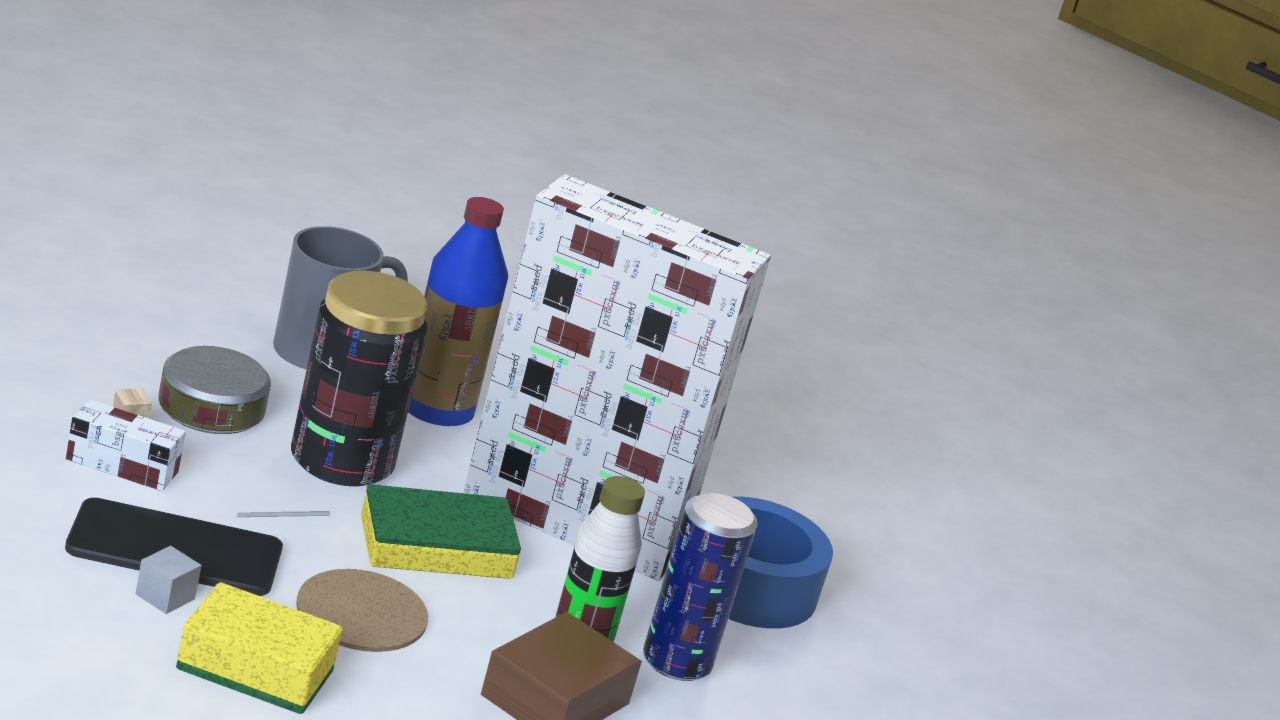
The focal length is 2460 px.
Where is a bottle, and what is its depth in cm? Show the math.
Location: (605, 558)
Endpoints: (586, 623), (627, 478)
Span in the image = sqrt((627 - 586)^2 + (623 - 478)^2) = 151 px
True span: about 11.0 cm
Distance = focal length * true span / span in the image = 2460 * 11.0 / 151 = 179.2 cm
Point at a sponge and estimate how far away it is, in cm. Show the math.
Location: (440, 531)
Endpoints: (363, 524), (518, 539)
Span in the image = sqrt((518 - 363)^2 + (539 - 524)^2) = 156 px
True span: about 11.6 cm
Distance = focal length * true span / span in the image = 2460 * 11.6 / 156 = 182.9 cm
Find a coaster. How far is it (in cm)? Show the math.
Location: (365, 608)
Endpoints: (298, 594), (426, 626)
Span in the image = sqrt((426 - 298)^2 + (626 - 594)^2) = 132 px
True span: about 9.4 cm
Distance = focal length * true span / span in the image = 2460 * 9.4 / 132 = 175.2 cm
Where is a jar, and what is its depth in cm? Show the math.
Location: (359, 378)
Endpoints: (338, 484), (382, 273)
Span in the image = sqrt((382 - 338)^2 + (484 - 273)^2) = 216 px
True span: about 16.6 cm
Distance = focal length * true span / span in the image = 2460 * 16.6 / 216 = 189.1 cm
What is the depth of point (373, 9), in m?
2.796
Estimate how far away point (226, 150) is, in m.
2.379
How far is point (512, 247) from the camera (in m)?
2.345
